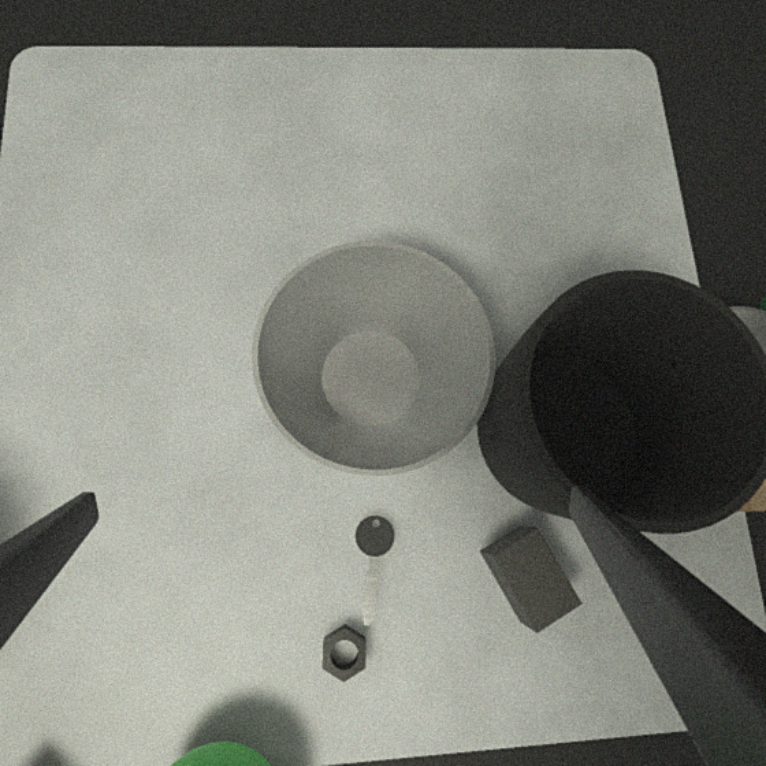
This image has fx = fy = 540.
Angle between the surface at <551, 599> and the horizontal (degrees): 0
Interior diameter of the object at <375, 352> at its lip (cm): 9.9
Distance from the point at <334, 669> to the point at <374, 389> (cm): 12.9
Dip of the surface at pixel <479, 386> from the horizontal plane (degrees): 70
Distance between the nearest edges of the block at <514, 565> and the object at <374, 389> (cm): 5.4
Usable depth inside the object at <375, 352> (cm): 4.5
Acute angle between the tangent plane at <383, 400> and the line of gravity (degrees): 90
